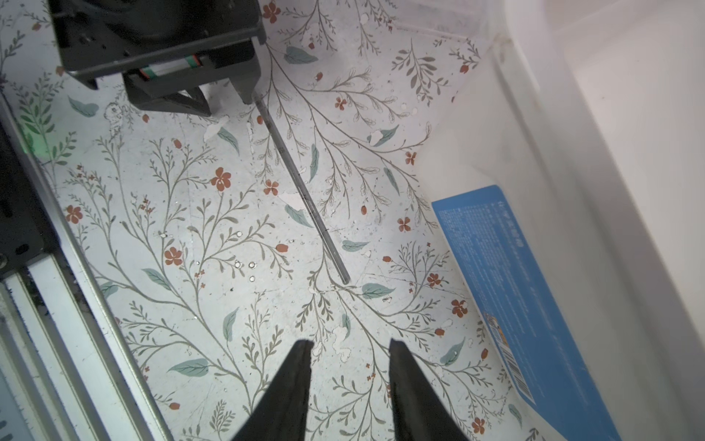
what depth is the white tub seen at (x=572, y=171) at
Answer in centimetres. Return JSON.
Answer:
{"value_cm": 7.5}
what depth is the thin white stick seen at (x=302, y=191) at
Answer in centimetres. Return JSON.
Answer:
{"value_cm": 23.7}
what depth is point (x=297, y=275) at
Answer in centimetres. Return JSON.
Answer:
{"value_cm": 23.1}
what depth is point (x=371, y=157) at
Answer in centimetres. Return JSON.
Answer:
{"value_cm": 24.4}
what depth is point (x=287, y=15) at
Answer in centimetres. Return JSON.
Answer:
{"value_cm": 24.6}
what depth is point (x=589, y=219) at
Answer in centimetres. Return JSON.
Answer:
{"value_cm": 7.8}
